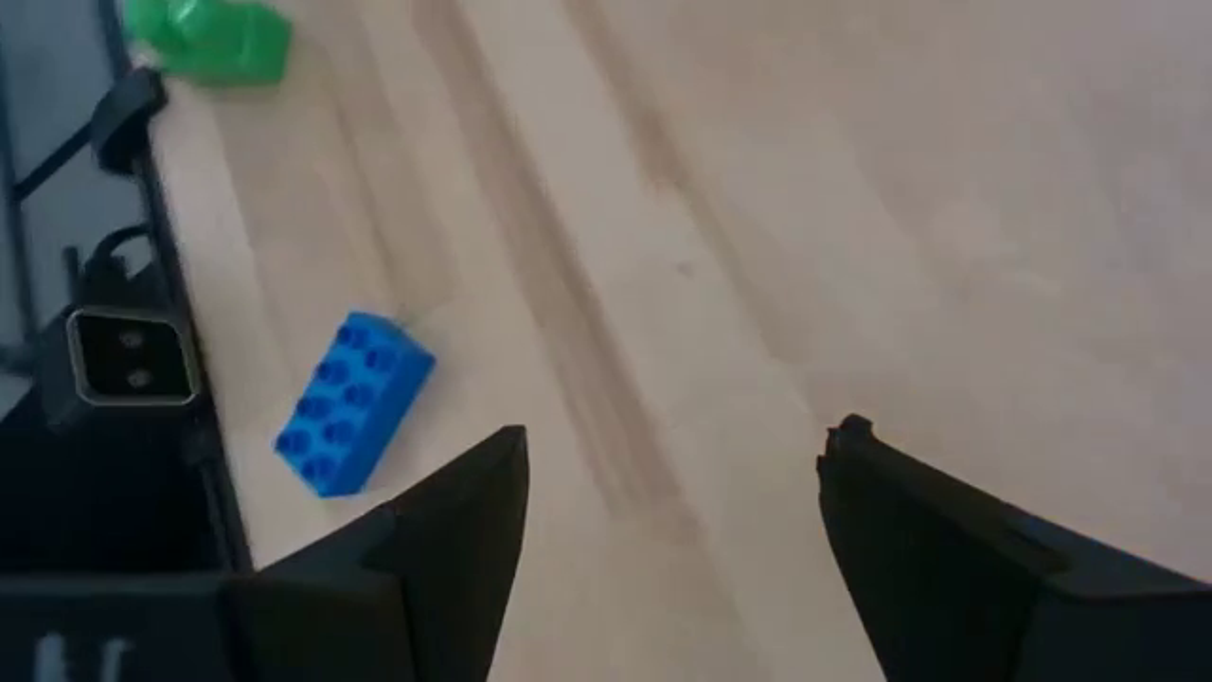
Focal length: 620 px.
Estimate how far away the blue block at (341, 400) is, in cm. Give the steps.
Actual size ~ 3.6 cm
Endpoints: (311, 382), (393, 431)
Size in the image = sqrt((393 - 311)**2 + (431 - 382)**2) = 96 px
Depth = focal length * actual size / size in the image = 620 * 3.6 / 96 = 23.2 cm
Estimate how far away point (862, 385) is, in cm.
18.2
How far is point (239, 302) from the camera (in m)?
0.286
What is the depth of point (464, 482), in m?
0.081
